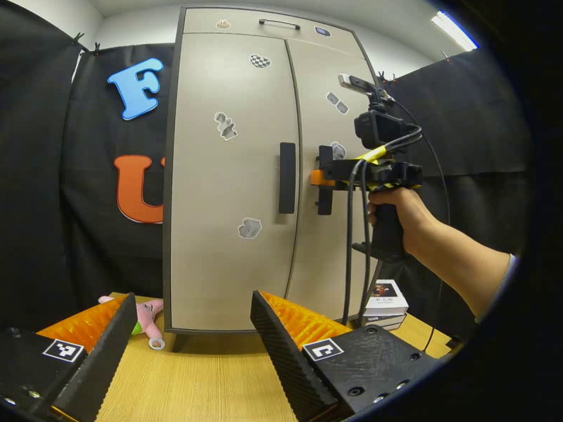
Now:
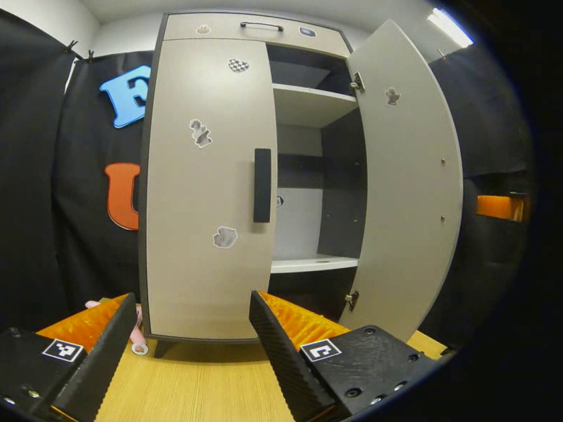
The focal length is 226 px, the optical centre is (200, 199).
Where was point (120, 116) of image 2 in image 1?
[129, 108]
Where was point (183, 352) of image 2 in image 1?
[202, 345]
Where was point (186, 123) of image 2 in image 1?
[211, 115]
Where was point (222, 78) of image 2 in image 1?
[244, 73]
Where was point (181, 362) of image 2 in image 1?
[200, 355]
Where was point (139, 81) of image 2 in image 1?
[148, 74]
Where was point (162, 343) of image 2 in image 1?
[180, 337]
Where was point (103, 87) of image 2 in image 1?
[111, 79]
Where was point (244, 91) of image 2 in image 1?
[267, 86]
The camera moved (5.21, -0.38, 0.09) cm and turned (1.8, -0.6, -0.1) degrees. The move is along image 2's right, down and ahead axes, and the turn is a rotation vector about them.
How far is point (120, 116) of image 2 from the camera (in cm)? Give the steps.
Match in image 1: (129, 108)
Lens distortion: too large to triangulate
Depth ≈ 84.3 cm
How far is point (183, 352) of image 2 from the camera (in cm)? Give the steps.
Match in image 1: (202, 345)
Lens distortion: too large to triangulate
Depth ≈ 51.6 cm
